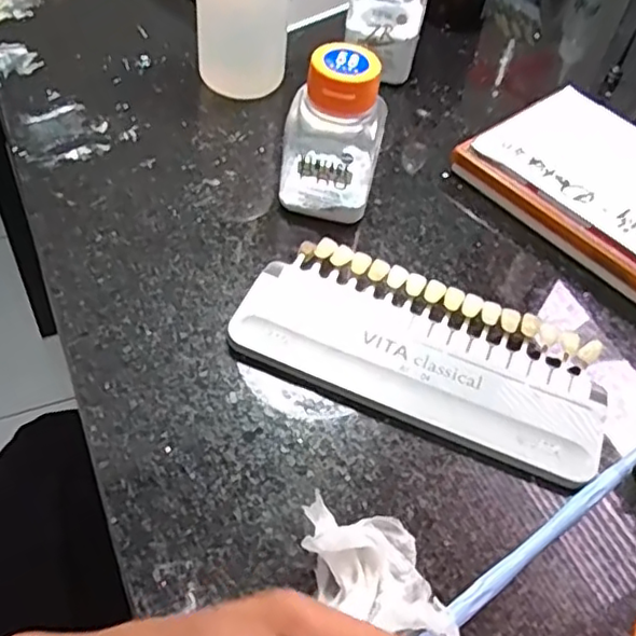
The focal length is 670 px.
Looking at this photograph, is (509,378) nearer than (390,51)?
Yes

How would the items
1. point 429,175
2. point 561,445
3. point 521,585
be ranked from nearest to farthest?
point 521,585 → point 561,445 → point 429,175

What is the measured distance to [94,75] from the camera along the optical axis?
37.0cm

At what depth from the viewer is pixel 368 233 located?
0.320 meters

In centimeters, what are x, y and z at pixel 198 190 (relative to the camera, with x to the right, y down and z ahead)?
(-5.7, -6.2, 32.5)

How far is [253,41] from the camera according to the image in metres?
0.351

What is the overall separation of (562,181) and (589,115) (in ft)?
0.203

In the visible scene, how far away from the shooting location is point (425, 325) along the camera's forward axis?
283 millimetres

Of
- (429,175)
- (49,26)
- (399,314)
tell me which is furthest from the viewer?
(49,26)

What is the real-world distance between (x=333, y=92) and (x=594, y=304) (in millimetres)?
150

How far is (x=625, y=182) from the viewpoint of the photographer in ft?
1.077

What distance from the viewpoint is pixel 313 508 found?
22.7cm

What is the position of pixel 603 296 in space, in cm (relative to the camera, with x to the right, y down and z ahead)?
(13.1, -1.0, 31.0)

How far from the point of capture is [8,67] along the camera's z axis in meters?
0.369

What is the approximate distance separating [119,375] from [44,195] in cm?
10.8

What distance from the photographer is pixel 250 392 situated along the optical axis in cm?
25.8

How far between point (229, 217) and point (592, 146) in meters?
0.189

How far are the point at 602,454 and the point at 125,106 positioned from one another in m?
0.286

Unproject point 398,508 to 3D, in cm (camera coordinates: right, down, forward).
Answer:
(2.8, 6.6, 23.5)

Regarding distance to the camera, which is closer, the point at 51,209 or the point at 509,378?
the point at 509,378

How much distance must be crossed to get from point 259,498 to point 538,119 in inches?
9.77

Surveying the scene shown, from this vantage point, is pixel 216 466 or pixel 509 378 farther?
pixel 509 378

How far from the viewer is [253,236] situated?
31.0cm
